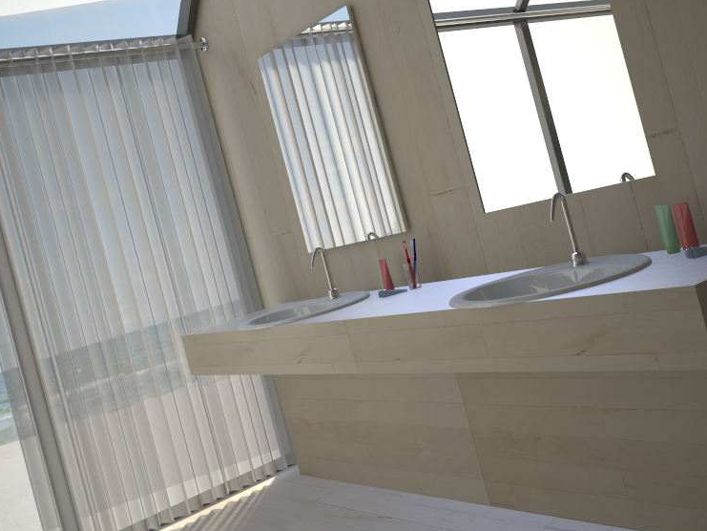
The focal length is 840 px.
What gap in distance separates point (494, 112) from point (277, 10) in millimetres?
1216

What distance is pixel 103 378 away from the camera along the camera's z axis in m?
3.51

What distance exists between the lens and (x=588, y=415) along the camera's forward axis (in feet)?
8.34

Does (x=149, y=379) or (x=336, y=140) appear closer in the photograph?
(x=336, y=140)

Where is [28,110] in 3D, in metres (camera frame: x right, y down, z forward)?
(-1.36, -0.65, 3.46)

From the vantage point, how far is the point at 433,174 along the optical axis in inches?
117

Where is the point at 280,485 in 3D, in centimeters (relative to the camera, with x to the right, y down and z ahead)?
(-33, 98, 384)

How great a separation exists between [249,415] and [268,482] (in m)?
0.33

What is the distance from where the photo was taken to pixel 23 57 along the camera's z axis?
3421 mm

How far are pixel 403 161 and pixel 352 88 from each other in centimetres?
36

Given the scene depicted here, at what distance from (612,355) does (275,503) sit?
2070 mm

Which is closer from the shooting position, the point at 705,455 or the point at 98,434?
the point at 705,455

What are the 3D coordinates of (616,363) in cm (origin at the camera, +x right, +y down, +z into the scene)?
(59, 22, 192)

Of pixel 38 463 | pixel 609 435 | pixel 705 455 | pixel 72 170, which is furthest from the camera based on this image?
pixel 72 170

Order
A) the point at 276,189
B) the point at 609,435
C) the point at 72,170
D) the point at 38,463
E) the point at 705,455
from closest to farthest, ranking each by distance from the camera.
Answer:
1. the point at 705,455
2. the point at 609,435
3. the point at 38,463
4. the point at 72,170
5. the point at 276,189

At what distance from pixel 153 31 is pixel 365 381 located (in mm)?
11723

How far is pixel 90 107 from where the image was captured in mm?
3594

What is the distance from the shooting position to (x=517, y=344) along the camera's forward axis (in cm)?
214

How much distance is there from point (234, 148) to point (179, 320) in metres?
0.86

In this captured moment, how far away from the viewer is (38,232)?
11.1ft

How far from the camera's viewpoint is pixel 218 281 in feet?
12.8

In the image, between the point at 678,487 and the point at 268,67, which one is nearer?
the point at 678,487

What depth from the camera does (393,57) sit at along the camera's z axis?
300cm
